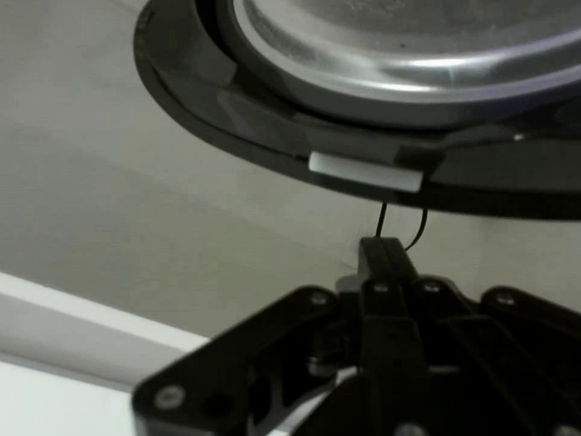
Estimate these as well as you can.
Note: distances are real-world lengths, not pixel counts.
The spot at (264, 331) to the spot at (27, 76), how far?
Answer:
About 56.5 centimetres.
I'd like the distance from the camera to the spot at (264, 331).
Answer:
It's about 10.5 centimetres away.
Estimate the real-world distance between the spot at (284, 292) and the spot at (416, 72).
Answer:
53.8 centimetres
